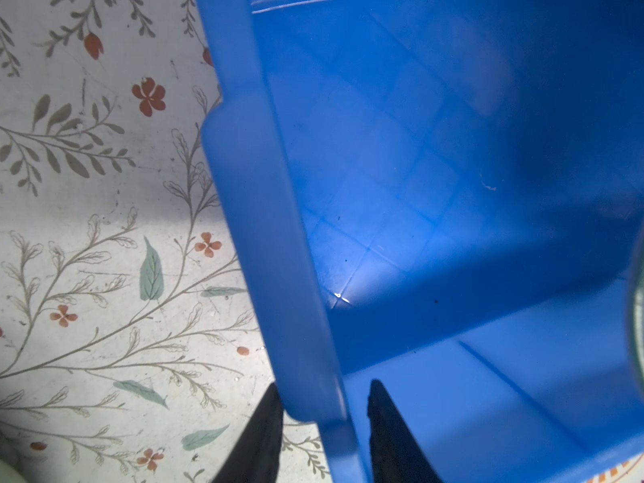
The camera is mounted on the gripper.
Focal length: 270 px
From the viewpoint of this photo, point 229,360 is 17.9 centimeters away.
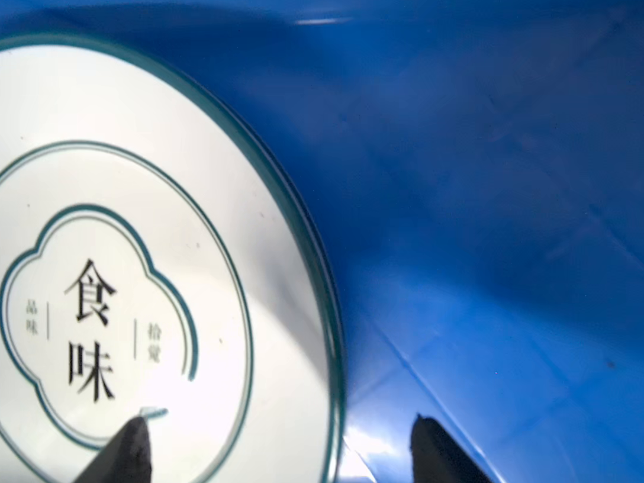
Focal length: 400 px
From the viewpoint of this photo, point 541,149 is 12.4 centimeters away.
